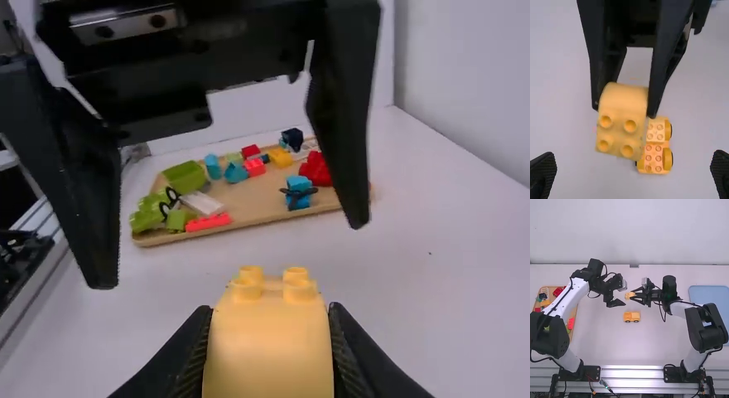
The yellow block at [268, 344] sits 8.0 cm from the camera.
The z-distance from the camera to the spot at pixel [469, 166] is 51.5 cm.
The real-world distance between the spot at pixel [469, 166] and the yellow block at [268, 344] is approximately 55.0 cm.
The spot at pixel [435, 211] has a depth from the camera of 43.4 cm.
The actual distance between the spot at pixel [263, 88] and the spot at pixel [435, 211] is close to 47.8 cm.
